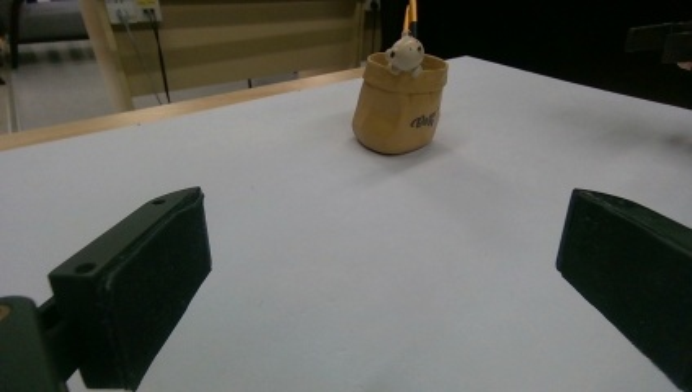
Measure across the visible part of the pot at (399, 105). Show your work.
True size: about 7.2 cm
Edges: (388, 153), (405, 72)
Size in the image = sqrt((405 - 388)^2 + (153 - 72)^2) = 83 px
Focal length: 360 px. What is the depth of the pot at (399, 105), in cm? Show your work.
Distance = focal length * true size / size in the image = 360 * 7.2 / 83 = 31.2 cm
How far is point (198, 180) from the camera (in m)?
0.283
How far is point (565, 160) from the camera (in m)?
0.343
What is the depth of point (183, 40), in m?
1.419
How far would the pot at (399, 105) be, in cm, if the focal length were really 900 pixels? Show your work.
Distance = focal length * true size / size in the image = 900 * 7.2 / 83 = 78.1 cm
